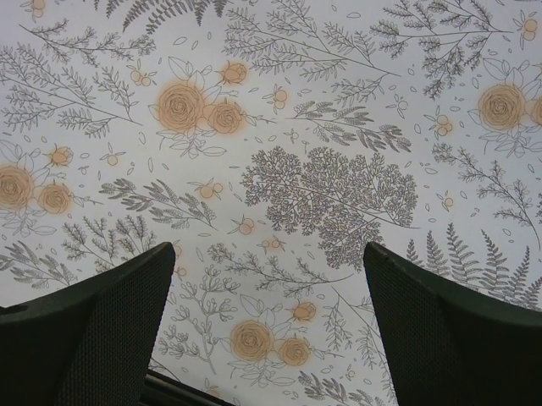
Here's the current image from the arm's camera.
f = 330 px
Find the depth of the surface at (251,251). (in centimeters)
about 29.9 centimeters
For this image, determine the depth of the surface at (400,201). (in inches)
about 11.5 inches
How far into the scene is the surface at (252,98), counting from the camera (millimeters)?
about 290 millimeters
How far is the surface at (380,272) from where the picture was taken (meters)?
about 0.127 meters
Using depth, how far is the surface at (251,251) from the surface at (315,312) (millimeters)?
about 80 millimeters
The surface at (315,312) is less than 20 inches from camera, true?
yes
